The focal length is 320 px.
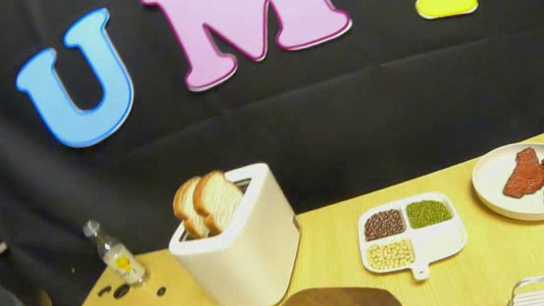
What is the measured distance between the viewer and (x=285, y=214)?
529 mm

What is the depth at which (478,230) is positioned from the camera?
0.376 metres

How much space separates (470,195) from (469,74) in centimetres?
33.9

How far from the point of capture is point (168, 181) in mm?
727

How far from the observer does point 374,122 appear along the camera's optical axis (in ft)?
2.125

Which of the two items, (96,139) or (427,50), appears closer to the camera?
(427,50)

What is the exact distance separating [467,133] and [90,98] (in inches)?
35.72

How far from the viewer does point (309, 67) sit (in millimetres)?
619

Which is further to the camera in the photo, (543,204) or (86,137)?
(86,137)

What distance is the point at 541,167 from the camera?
38.8 cm

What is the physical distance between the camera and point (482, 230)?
1.221 ft

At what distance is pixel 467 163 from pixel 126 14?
0.815 metres

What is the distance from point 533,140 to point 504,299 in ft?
1.439

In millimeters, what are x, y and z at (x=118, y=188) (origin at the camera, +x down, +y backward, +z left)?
(98, -743, 402)

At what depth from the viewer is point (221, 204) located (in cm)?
42.6

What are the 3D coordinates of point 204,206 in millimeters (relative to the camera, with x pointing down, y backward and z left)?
(79, -400, 90)

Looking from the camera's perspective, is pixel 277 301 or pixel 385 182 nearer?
pixel 277 301
